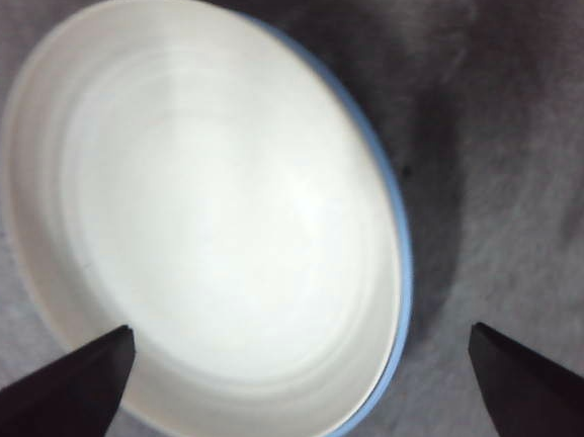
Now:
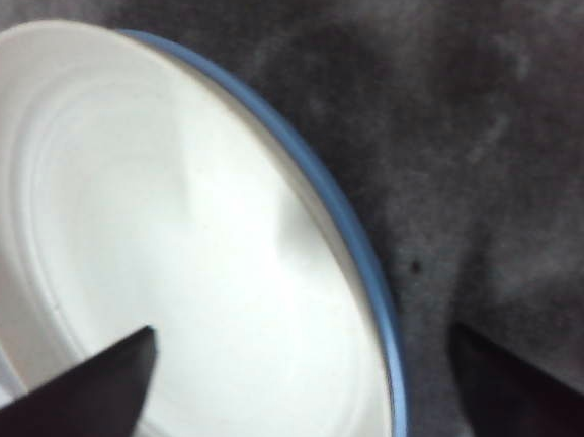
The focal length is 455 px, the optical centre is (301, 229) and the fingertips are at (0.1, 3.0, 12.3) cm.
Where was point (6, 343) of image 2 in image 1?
[45, 299]
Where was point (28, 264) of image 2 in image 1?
[64, 226]
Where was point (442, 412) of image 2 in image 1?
[431, 287]
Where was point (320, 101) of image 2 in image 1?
[331, 54]
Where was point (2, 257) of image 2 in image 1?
[40, 220]
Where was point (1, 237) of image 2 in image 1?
[40, 202]
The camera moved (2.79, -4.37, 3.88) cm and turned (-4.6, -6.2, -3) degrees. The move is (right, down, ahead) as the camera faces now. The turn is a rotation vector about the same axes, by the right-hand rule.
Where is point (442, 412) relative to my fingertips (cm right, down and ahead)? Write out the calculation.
In image 1: (431, 287)
Lens distortion: small
With the camera's turn undone = (431, 287) rotated by (4.6, 6.2, 3) degrees = (483, 260)
Disparity in y = 260 - 412 = -152 px
Pixels from centre = 260 - 229 = 31 px
Depth = (focal length · move down - pixels from centre · move ahead) / disparity = (455 · (-4.37) - 31 · 3.88) / (-152) = (-1988.35 - 120.28) / (-152) = -2108.63 / (-152) = 13.9 cm
Right of the camera = (x - centre x) · depth / focal length = (442 - 301) · 13.9 / 455 = 4.3 cm
Down from the camera = (y - centre y) · depth / focal length = (412 - 229) · 13.9 / 455 = 5.6 cm
Offset = (right, down, depth) - fingertips = (4.3, 5.6, 13.9) - (0.1, 3.0, 12.3) = (4.2, 2.6, 1.6) cm
Between the fingers? no
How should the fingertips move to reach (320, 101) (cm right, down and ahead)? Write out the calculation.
In image 1: (331, 54)
Lens distortion: small
With the camera's turn undone = (331, 54) rotated by (4.6, 6.2, 3) degrees = (394, 11)
Disparity in y = 11 - 101 = -90 px
Pixels from centre = 11 - 229 = -218 px
Depth = (focal length · move down - pixels from centre · move ahead) / disparity = (455 · (-4.37) - (-218) · 3.88) / (-90) = (-1988.35 - (-845.84)) / (-90) = -1142.51 / (-90) = 12.7 cm
Right of the camera = (x - centre x) · depth / focal length = (320 - 301) · 12.7 / 455 = 0.5 cm
Down from the camera = (y - centre y) · depth / focal length = (101 - 229) · 12.7 / 455 = -3.6 cm
Offset = (right, down, depth) - fingertips = (0.5, -3.6, 12.7) - (0.1, 3.0, 12.3) = (0.4, -6.6, 0.4) cm
Between the fingers? no
